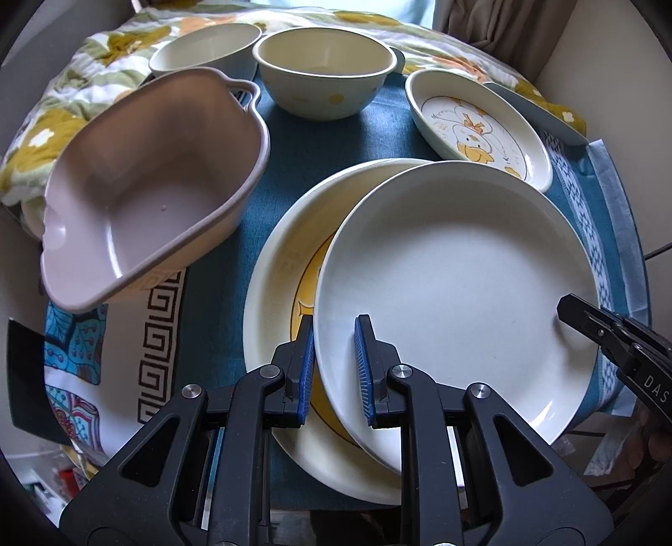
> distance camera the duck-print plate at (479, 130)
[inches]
Maybe 8.7 in.
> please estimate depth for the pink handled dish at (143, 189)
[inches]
Estimated at 6.0 in.
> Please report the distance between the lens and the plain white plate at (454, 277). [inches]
Roughly 5.3 in.
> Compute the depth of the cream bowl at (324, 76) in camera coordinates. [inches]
Close to 5.3 in.
